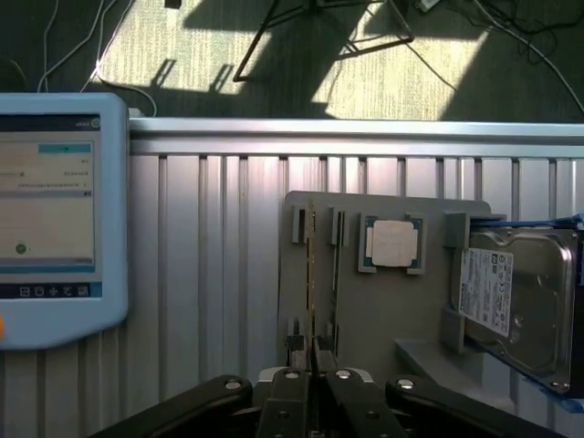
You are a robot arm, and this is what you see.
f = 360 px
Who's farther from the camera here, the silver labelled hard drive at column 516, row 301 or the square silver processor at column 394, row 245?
the square silver processor

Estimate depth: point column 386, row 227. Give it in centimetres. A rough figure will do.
34 centimetres or so.

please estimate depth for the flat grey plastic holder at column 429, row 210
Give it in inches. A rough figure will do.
14 inches.

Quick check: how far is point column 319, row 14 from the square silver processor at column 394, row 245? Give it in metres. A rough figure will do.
About 1.13 metres apart.

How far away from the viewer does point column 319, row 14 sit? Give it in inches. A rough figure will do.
Close to 48 inches.

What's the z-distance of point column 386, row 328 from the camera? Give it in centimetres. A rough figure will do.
Maybe 35 centimetres.

